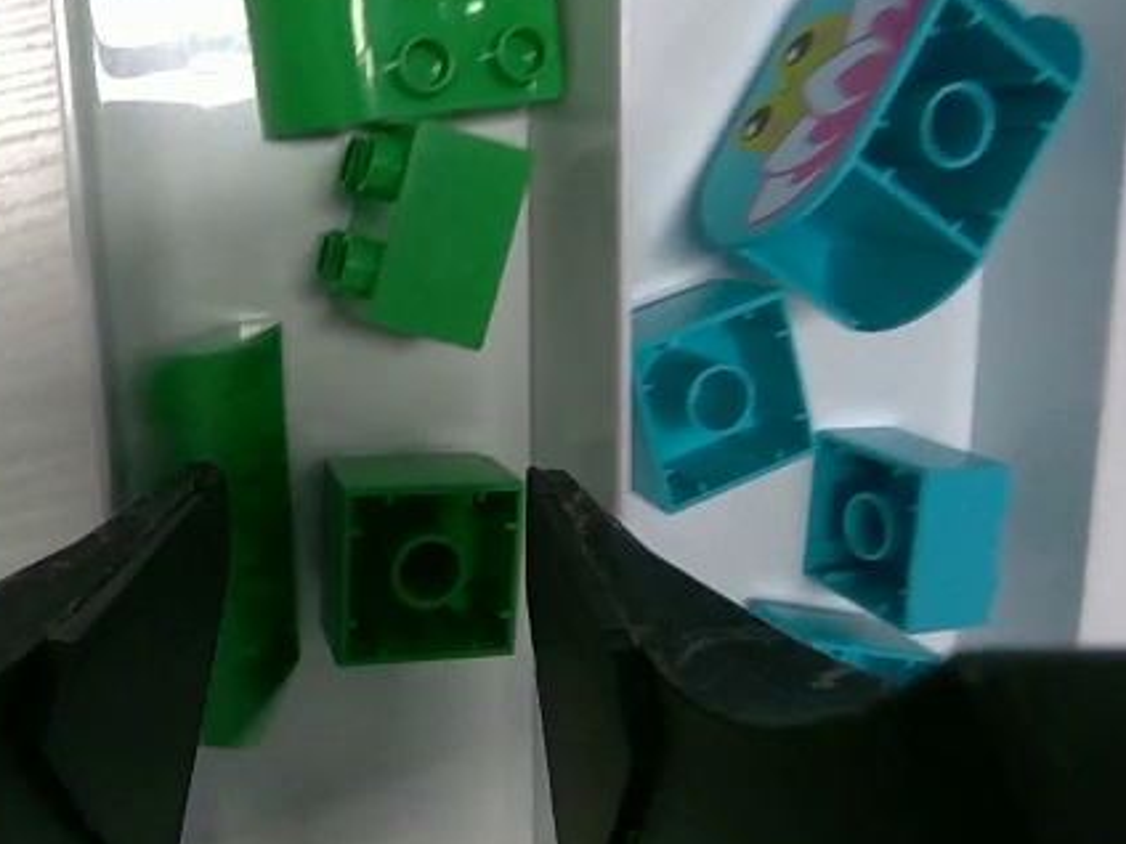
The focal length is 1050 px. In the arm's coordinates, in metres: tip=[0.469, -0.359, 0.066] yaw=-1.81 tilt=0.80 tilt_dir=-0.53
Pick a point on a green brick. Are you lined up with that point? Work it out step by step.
Green brick: pixel (420, 529)
Spot straight below the gripper: (317, 437)
Error right in the image ~ 0.014 m
Error up in the image ~ -0.013 m
Image right, in the arm's axes = (cos(yaw), sin(yaw)) = (cos(-1.81), sin(-1.81)) = (-0.237, -0.972)
Image up, in the arm's axes = (-sin(yaw), cos(yaw)) = (0.972, -0.237)
Move = error right * image right + error up * image up = 0.014 * (-0.237, -0.972) + (-0.013) * (0.972, -0.237) = (-0.016, -0.011) m
Goal = tip + move = (0.469, -0.359) + (-0.016, -0.011) = (0.453, -0.370) m
Length of the move = sqrt((-0.016)**2 + (-0.011)**2) = 0.019 m
Lined up (within 0.02 m)? 0.019 < 0.02, so yes
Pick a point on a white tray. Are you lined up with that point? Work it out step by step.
White tray: pixel (381, 802)
Spot straight below the gripper: (317, 437)
Error right in the image ~ 0.013 m
Error up in the image ~ -0.075 m
Image right, in the arm's axes = (cos(yaw), sin(yaw)) = (cos(-1.81), sin(-1.81)) = (-0.237, -0.972)
Image up, in the arm's axes = (-sin(yaw), cos(yaw)) = (0.972, -0.237)
Move = error right * image right + error up * image up = 0.013 * (-0.237, -0.972) + (-0.075) * (0.972, -0.237) = (-0.076, 0.005) m
Goal = tip + move = (0.469, -0.359) + (-0.076, 0.005) = (0.393, -0.354) m
Length of the move = sqrt((-0.076)**2 + 0.005**2) = 0.076 m
Lined up (within 0.02 m)? 0.076 >= 0.02, so no
